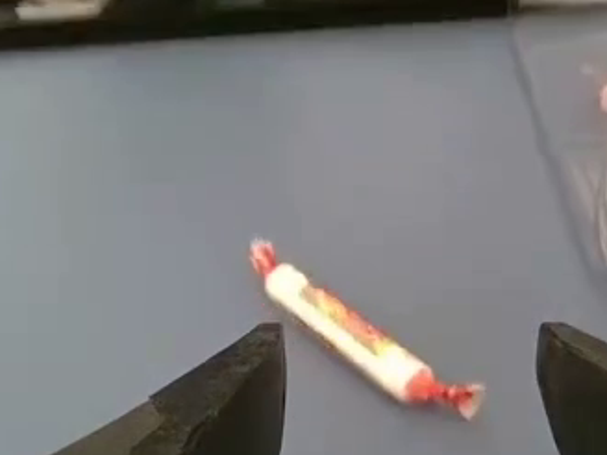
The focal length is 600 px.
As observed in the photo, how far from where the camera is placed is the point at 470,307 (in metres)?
0.19

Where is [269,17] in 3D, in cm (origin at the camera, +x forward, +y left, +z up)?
(36.4, 1.9, 12.4)

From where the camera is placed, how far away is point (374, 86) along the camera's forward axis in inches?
11.96

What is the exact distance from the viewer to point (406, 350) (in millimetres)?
178

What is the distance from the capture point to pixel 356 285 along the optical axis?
202 millimetres

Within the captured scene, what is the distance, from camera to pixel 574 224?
20.8 centimetres

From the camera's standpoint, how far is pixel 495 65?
0.30 meters

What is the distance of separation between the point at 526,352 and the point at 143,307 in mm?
127

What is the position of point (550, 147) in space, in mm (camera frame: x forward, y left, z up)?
(244, -103, 34)

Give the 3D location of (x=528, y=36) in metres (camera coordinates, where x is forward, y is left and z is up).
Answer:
(0.321, -0.123, 0.104)

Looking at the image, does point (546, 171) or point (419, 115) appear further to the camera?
point (419, 115)

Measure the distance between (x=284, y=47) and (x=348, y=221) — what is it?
0.531 ft

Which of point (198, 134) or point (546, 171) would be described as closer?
point (546, 171)

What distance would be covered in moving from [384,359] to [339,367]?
0.67 inches

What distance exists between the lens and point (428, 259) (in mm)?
206

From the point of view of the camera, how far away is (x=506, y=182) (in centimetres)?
23.2

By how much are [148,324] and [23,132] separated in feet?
0.55

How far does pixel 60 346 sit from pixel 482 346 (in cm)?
13.6

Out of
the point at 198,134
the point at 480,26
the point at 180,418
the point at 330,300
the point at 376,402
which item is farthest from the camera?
the point at 480,26

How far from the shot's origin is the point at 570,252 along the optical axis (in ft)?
0.65

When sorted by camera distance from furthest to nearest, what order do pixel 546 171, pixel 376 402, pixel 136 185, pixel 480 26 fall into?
1. pixel 480 26
2. pixel 136 185
3. pixel 546 171
4. pixel 376 402

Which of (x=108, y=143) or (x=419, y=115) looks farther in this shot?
(x=108, y=143)

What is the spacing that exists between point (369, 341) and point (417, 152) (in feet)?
0.36
